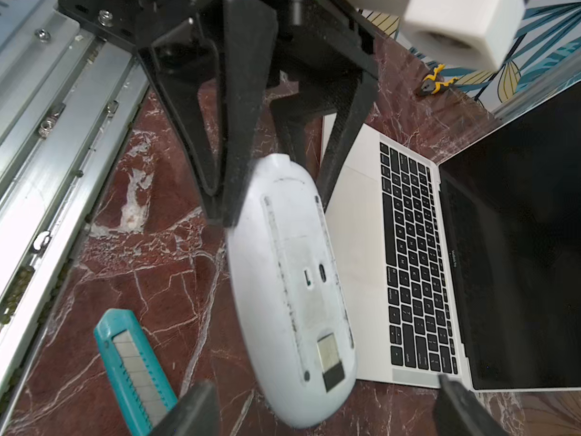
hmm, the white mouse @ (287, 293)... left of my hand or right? left
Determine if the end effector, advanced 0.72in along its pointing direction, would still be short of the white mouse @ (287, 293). yep
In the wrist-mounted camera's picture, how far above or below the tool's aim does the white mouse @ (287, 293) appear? up 0.1in
